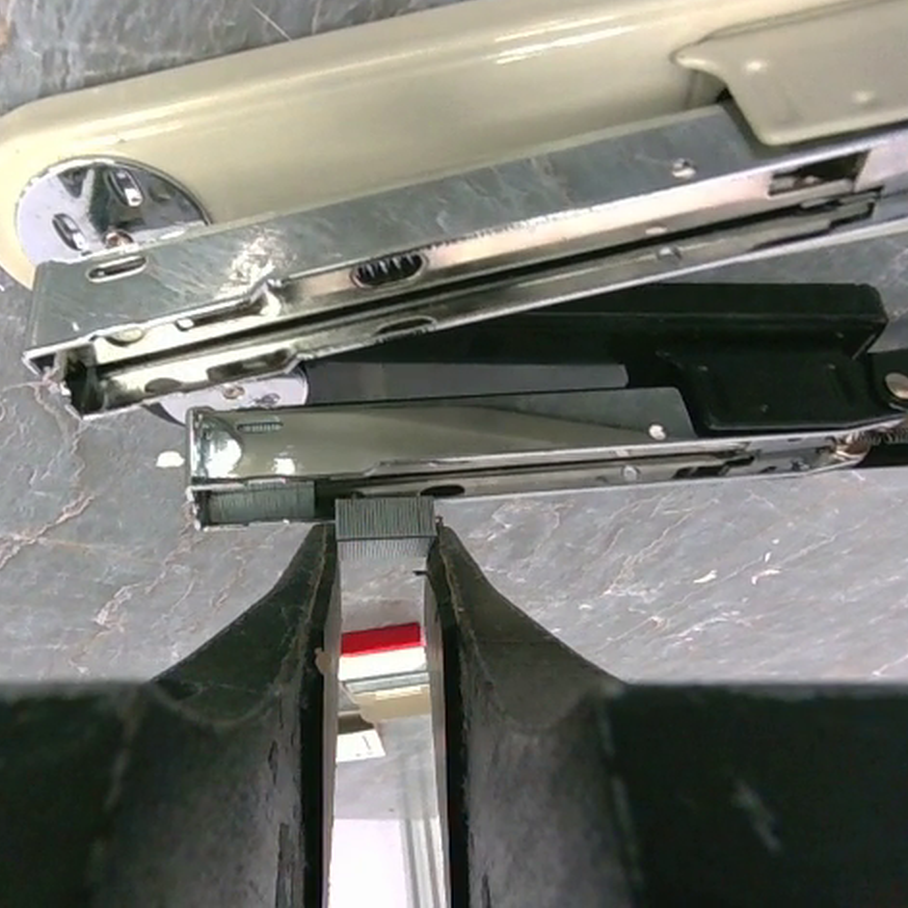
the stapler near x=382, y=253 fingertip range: 70 millimetres
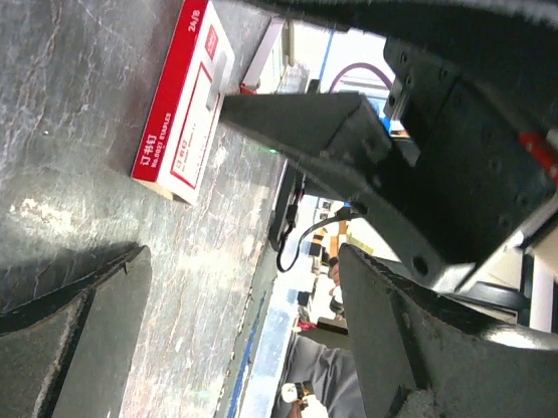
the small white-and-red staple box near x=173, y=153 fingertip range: 44 millimetres
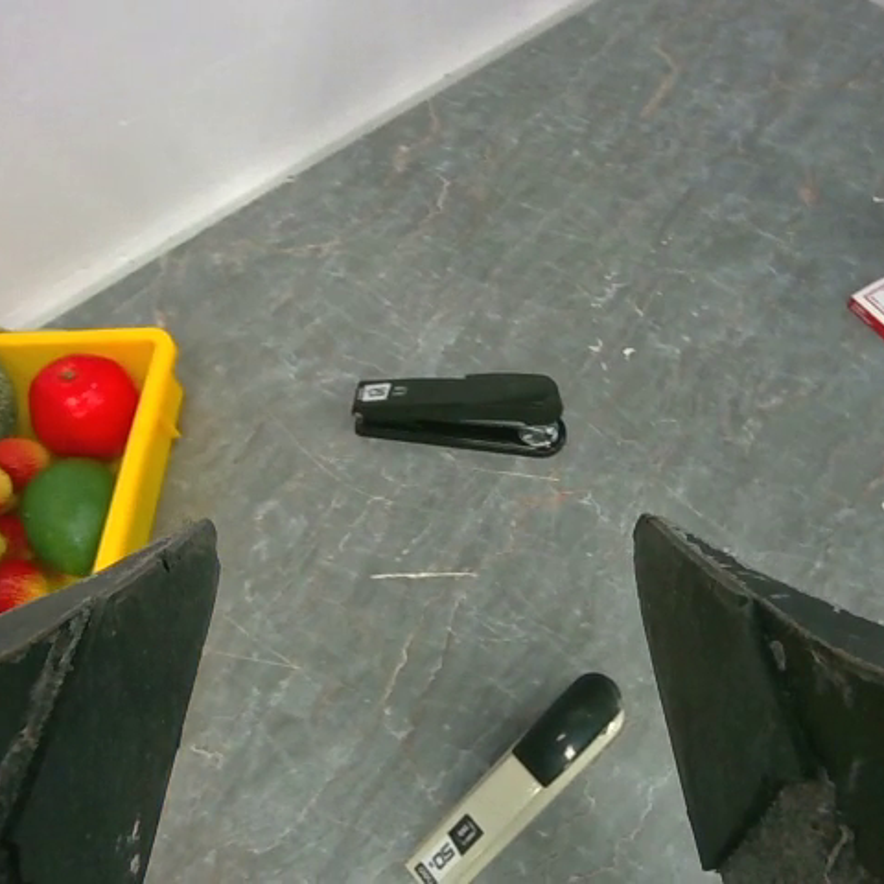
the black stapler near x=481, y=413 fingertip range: 339 millimetres
